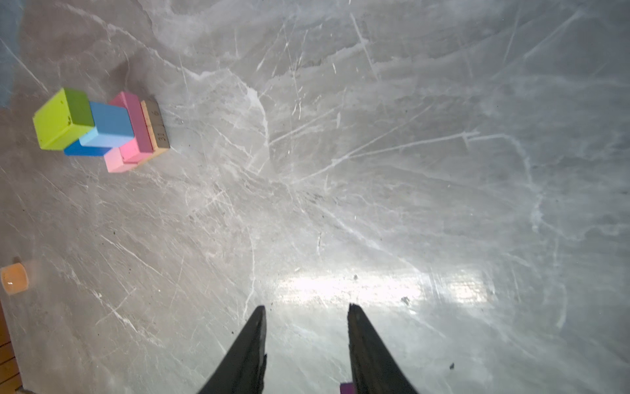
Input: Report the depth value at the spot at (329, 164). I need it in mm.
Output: about 182 mm
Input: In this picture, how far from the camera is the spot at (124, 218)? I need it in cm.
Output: about 28.9 cm
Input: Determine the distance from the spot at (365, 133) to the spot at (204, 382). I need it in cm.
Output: about 32.5 cm
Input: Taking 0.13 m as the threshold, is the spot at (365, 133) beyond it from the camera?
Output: yep
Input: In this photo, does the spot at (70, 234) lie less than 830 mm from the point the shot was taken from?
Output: yep
